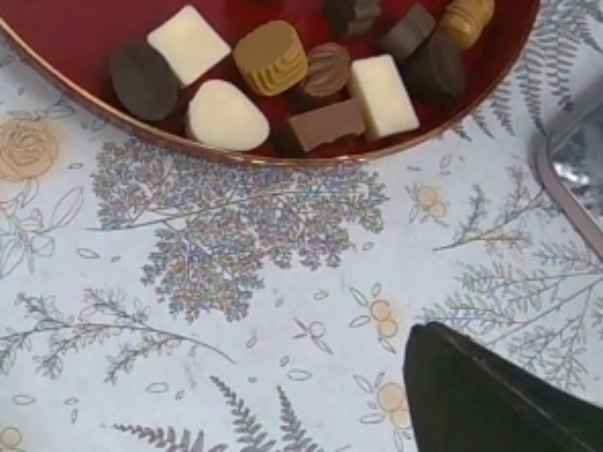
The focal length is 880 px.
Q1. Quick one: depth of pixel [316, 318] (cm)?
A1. 37.0

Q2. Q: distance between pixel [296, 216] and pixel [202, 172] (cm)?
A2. 4.5

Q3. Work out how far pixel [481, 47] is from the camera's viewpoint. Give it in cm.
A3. 44.0

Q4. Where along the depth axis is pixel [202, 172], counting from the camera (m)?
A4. 0.370

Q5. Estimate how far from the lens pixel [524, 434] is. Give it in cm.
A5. 10.4

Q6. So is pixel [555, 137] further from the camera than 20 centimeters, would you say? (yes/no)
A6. yes

